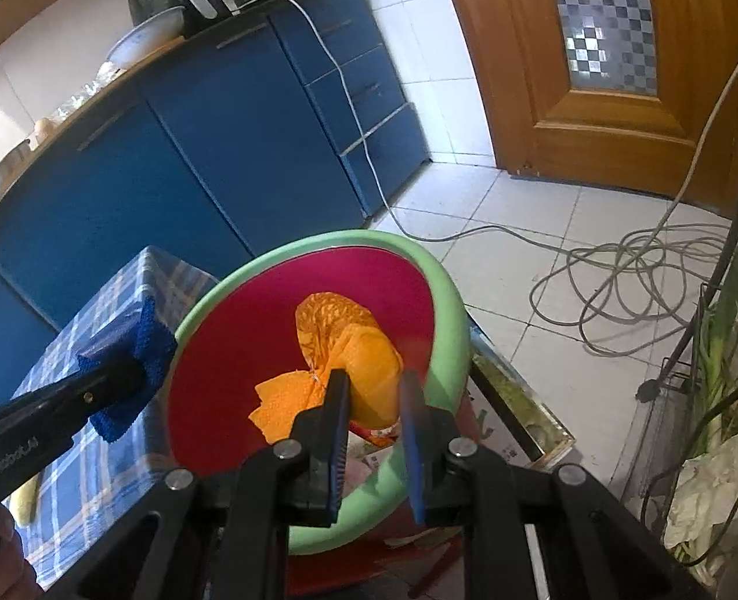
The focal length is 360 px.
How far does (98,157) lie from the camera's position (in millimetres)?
513

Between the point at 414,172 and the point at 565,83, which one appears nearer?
the point at 565,83

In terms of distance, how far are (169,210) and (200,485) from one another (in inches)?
29.96

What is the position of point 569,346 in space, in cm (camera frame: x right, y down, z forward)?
(42.6, 10.1, 66.9)

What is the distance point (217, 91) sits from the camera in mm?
656

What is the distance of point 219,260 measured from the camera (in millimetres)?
808

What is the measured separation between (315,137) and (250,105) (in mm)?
221

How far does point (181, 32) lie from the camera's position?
554mm

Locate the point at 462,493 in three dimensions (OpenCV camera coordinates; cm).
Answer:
(2.0, 4.2, 6.7)

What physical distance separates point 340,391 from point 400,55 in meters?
1.214

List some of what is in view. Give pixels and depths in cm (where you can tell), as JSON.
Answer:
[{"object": "crumpled orange paper wad", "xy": [349, 353], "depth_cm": 12.1}, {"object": "blue scrap", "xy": [146, 347], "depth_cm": 15.1}, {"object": "grey cable", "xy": [610, 277]}]

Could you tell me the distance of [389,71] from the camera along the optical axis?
1.010m

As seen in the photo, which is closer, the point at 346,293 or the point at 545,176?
the point at 346,293

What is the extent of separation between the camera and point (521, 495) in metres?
0.065

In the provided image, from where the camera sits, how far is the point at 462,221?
3.398ft

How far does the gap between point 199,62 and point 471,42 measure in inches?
27.37

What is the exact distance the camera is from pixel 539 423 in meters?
0.356

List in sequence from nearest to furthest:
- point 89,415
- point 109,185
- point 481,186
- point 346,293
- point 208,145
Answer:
1. point 89,415
2. point 346,293
3. point 109,185
4. point 208,145
5. point 481,186
